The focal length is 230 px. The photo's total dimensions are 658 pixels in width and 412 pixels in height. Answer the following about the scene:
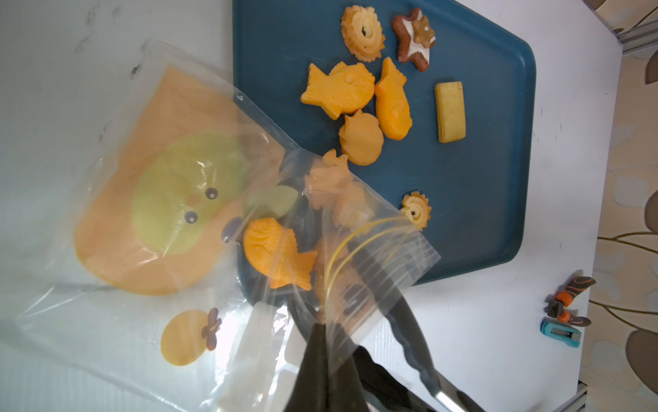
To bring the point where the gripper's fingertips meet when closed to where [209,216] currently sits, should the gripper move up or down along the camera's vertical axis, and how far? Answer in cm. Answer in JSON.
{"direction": "up", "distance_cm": 4.4}

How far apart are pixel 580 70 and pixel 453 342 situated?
475 millimetres

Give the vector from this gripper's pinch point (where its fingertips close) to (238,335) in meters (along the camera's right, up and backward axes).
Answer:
(-0.065, -0.038, -0.071)

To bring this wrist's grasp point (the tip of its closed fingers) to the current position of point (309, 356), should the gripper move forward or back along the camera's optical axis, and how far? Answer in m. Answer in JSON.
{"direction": "back", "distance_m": 0.021}

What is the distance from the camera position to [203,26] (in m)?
0.148

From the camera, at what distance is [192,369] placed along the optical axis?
157 mm

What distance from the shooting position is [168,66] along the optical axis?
0.142m

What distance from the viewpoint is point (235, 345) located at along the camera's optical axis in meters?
0.166

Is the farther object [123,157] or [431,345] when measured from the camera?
[431,345]

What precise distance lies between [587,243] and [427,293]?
17.96 inches

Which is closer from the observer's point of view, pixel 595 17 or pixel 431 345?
pixel 431 345

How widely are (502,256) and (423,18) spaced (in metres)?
0.292

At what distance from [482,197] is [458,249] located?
7.0 centimetres

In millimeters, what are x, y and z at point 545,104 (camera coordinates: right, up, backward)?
(329, 141, -347)

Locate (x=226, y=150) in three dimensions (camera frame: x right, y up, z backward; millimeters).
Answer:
(-66, 32, -149)

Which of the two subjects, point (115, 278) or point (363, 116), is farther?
point (363, 116)

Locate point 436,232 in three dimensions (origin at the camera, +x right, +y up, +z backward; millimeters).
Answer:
(120, -29, -254)

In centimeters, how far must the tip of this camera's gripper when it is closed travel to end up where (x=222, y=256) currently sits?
9.4

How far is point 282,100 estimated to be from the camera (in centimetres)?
17.1

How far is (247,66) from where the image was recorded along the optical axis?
0.159 meters

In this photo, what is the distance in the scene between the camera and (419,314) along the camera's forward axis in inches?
10.27

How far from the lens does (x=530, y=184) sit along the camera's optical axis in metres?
0.345

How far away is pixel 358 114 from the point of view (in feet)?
0.601

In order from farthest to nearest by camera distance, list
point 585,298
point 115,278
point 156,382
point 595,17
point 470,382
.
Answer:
1. point 585,298
2. point 595,17
3. point 470,382
4. point 156,382
5. point 115,278

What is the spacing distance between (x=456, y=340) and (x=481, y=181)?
7.52 inches

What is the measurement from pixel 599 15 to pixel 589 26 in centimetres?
7.2

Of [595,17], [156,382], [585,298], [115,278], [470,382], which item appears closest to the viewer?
[115,278]
